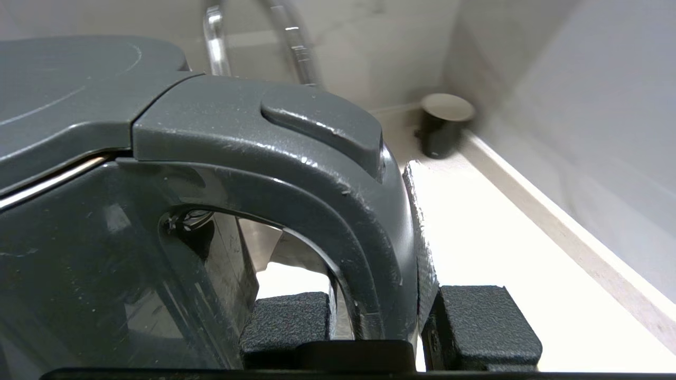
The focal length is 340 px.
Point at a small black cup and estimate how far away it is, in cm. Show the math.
Location: (447, 108)
Edge pixels: (424, 154), (454, 95)
Apparent span = √((454 - 424)² + (154 - 95)²) = 66 px
Actual span ≈ 12.1 cm
Distance = focal length · actual span / apparent span = 340 · 12.1 / 66 = 62.3 cm
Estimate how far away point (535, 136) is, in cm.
53.2
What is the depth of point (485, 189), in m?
0.610
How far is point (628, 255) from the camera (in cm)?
44.6
